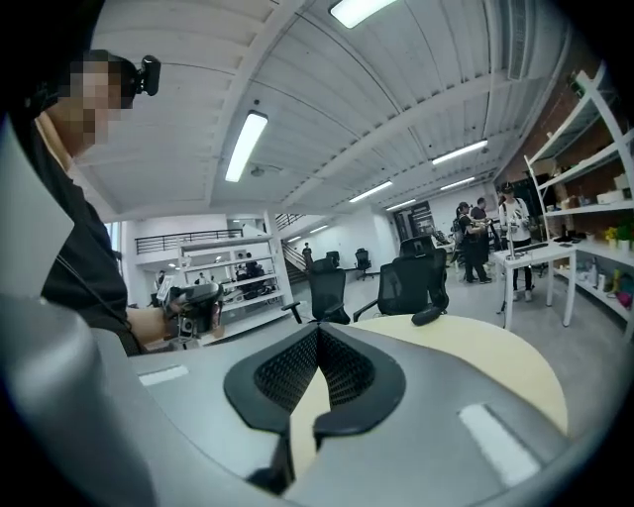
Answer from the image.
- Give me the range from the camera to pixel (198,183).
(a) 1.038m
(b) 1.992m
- b
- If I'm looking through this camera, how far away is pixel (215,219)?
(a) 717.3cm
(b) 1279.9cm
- a
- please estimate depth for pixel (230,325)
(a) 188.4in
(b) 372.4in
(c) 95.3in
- c
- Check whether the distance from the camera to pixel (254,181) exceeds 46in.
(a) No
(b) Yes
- b
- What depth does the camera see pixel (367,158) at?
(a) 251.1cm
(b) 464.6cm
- a
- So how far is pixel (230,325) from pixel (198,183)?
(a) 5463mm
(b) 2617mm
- b
